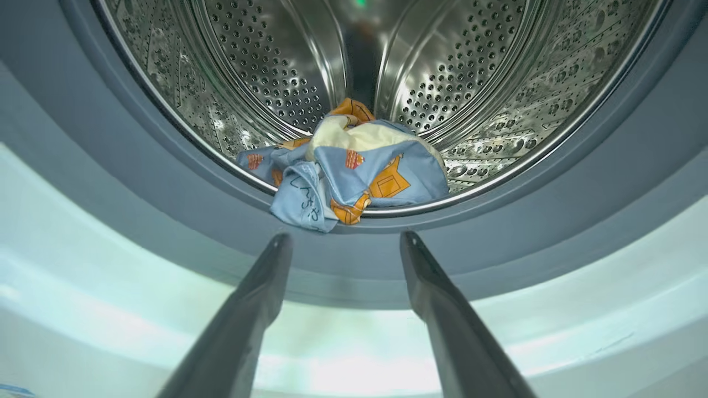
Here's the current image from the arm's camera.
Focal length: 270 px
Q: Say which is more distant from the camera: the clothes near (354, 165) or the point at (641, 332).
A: the clothes near (354, 165)
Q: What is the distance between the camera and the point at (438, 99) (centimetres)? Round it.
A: approximately 46cm
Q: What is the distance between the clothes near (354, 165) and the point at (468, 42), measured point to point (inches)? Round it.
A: approximately 13in
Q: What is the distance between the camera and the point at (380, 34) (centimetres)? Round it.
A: approximately 39cm
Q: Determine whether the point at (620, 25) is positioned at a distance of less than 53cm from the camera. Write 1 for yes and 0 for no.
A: 1
